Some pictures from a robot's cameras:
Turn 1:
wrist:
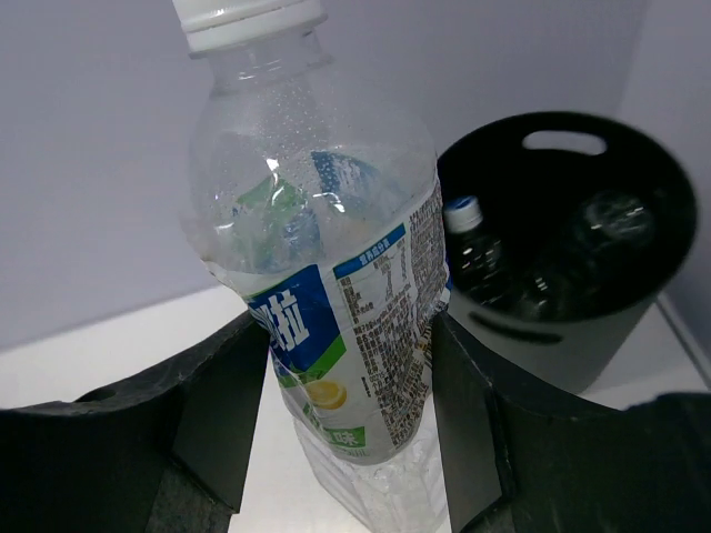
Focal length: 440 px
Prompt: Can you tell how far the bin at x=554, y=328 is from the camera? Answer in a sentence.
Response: The depth is 11.1 in.

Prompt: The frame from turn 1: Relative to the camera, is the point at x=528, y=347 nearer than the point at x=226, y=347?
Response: No.

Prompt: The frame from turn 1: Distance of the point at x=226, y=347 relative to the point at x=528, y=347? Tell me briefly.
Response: 10.3 in

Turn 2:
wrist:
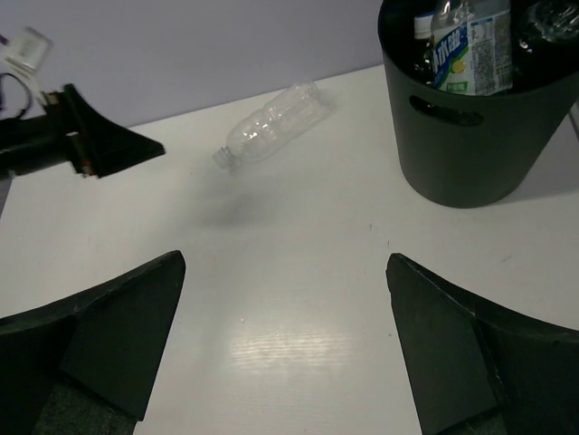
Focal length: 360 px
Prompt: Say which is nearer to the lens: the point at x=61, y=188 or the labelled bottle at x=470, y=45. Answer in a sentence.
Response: The labelled bottle at x=470, y=45 is closest.

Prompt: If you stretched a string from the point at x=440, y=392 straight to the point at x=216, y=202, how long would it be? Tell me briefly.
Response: Approximately 21.9 in.

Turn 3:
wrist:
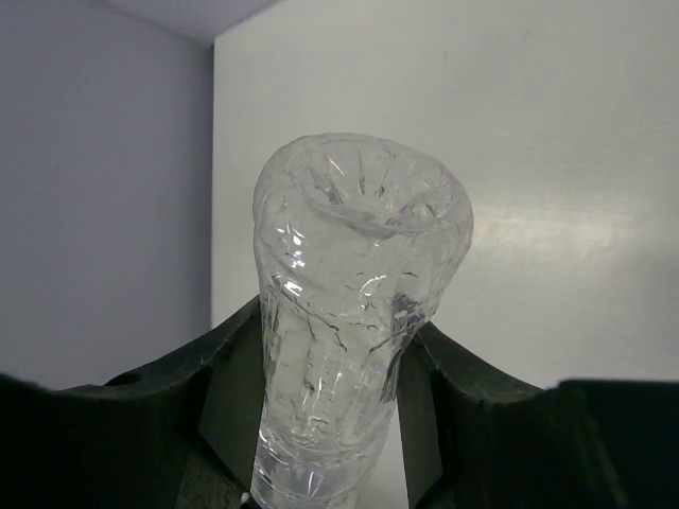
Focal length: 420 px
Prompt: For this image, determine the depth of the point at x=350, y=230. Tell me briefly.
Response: Looks like 4.7 in.

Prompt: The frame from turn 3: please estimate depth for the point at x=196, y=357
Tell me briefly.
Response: 3.5 in, roughly.

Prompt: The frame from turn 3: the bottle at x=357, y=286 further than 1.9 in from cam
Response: Yes.

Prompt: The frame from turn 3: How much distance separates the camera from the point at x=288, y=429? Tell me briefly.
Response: Estimated at 5.2 in.

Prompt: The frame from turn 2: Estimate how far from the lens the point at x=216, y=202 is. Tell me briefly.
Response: Approximately 24.3 in.

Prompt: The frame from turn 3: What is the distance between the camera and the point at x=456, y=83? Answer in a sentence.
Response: The point at x=456, y=83 sits about 15.8 in away.

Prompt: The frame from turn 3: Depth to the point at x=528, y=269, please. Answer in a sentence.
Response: The depth is 14.1 in.

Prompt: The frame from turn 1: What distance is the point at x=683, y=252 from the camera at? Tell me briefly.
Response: Somewhere near 11.1 in.

